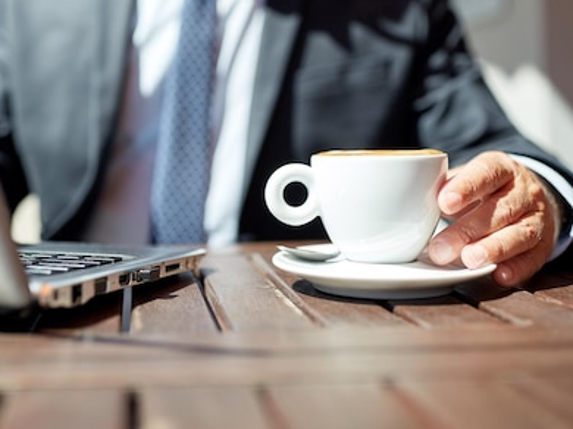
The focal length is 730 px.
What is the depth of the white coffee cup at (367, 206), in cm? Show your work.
Endpoints: (265, 203), (438, 203)
Real size ≈ 13.5 cm
Apparent size = 438 - 265 = 173 px
Depth = focal length × real size / apparent size = 730 × 13.5 / 173 = 57.0 cm
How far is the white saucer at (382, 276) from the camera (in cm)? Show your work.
Endpoints: (271, 262), (494, 269)
Real size ≈ 16.2 cm
Apparent size = √((494 - 271)² + (269 - 262)²) = 223 px
Depth = focal length × real size / apparent size = 730 × 16.2 / 223 = 53.0 cm
